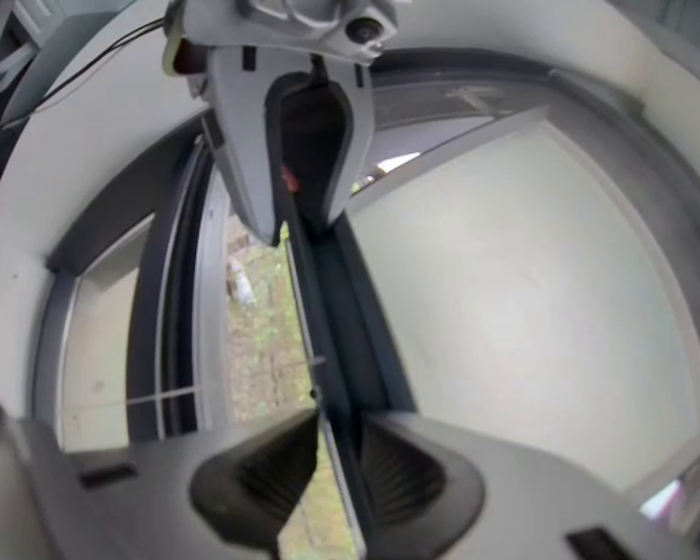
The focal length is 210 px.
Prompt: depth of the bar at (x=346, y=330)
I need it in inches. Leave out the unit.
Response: 4.5

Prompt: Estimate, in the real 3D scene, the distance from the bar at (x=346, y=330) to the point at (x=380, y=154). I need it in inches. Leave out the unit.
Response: 20.0

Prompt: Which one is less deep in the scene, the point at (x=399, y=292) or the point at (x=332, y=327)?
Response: point at (x=332, y=327)

